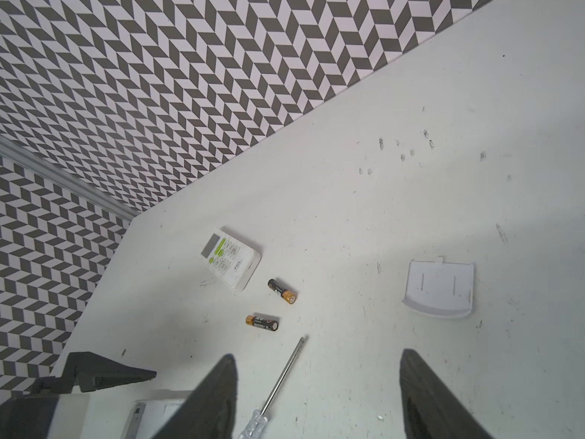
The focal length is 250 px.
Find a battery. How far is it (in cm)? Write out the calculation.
Position in the image: (274, 286)
Edges: (268, 280), (295, 301)
Span in the image = √((295 - 268)² + (301 - 280)²) = 34 px
Real span ≈ 4.1 cm
Depth = focal length × real span / span in the image = 250 × 4.1 / 34 = 30.1 cm
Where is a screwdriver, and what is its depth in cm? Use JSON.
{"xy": [257, 424], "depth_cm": 22.8}
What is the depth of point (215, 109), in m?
0.514
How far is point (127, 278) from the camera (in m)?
0.572
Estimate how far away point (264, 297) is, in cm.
29.9
